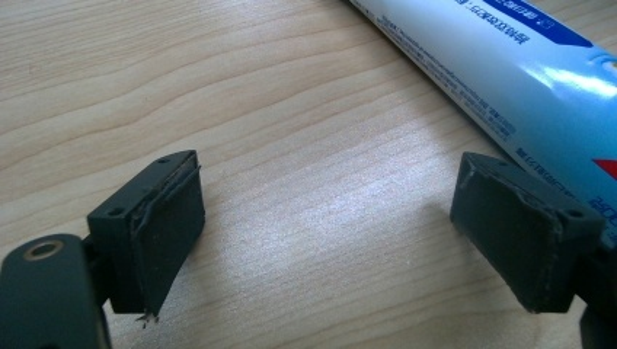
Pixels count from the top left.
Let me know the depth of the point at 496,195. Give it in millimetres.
Approximately 72mm.
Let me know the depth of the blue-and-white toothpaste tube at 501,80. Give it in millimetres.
Approximately 99mm.
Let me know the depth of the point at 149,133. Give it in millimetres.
Approximately 116mm.
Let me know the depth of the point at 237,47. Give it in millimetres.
Approximately 134mm.
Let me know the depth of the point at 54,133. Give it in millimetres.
Approximately 115mm.
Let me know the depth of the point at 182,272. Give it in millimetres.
Approximately 97mm.
